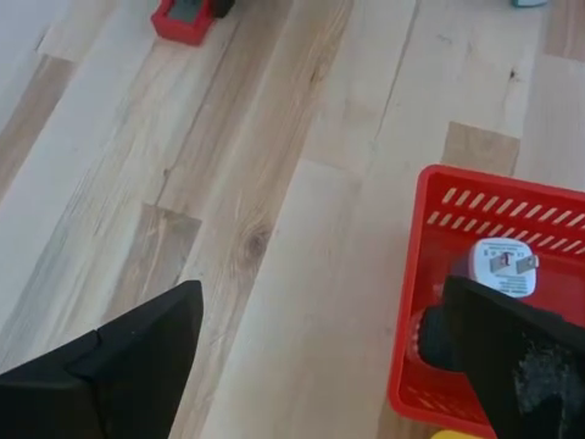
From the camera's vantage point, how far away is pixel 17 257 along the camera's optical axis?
24.0 centimetres

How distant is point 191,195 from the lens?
0.821ft

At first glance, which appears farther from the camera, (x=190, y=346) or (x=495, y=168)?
(x=495, y=168)

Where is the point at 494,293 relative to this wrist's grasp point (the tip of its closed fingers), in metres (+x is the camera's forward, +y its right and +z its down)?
(-0.016, 0.038, -0.003)

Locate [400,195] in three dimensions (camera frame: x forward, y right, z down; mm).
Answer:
(246, 67, -15)

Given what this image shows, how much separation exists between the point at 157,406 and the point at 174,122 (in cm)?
22.3

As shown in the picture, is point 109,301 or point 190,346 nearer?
point 190,346

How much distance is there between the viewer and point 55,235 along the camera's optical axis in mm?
244

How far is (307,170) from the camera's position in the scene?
0.832 feet

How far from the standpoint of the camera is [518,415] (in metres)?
0.08

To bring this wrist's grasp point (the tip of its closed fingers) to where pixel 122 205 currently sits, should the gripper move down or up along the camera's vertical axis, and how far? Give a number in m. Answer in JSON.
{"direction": "up", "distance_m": 0.029}

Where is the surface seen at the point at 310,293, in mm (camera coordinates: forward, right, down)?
(229, 10, 43)

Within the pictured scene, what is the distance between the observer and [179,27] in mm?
278

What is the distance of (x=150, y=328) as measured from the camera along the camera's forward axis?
75 millimetres

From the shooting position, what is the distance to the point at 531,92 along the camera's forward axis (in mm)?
268

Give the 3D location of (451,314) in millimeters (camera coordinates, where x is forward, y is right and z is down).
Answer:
(102, 41, 25)

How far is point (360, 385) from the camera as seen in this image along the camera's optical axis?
0.21m

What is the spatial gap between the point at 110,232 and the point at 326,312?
14.1 centimetres

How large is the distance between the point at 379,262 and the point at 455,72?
0.485 feet

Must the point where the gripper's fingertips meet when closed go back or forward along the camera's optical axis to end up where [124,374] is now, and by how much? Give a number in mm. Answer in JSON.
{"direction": "back", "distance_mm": 44}

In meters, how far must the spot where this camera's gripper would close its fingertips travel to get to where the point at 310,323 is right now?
0.12

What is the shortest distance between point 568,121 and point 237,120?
220 mm

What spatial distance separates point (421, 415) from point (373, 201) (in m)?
0.13

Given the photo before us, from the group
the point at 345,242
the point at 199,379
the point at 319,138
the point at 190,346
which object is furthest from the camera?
the point at 319,138

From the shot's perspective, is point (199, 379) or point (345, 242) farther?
point (345, 242)

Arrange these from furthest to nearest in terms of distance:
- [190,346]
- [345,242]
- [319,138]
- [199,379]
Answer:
[319,138] > [345,242] > [199,379] > [190,346]

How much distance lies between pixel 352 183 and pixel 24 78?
0.810 feet
